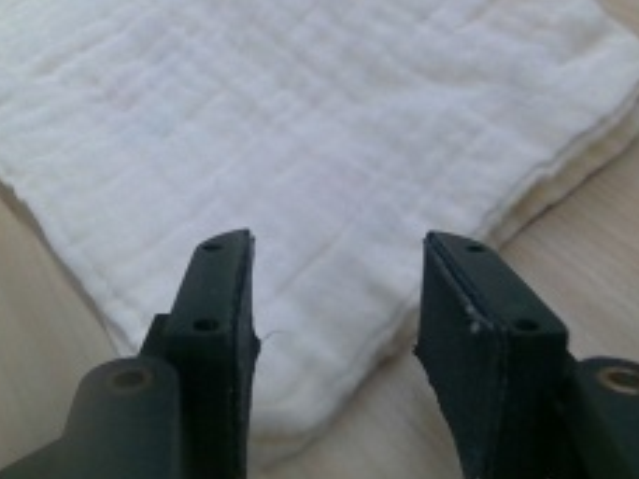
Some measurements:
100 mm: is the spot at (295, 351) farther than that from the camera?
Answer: Yes
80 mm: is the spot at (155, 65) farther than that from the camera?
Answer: Yes
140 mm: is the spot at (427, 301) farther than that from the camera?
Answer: No
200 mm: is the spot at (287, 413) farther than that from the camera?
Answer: No
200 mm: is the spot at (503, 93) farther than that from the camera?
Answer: No
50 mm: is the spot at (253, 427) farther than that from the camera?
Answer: Yes
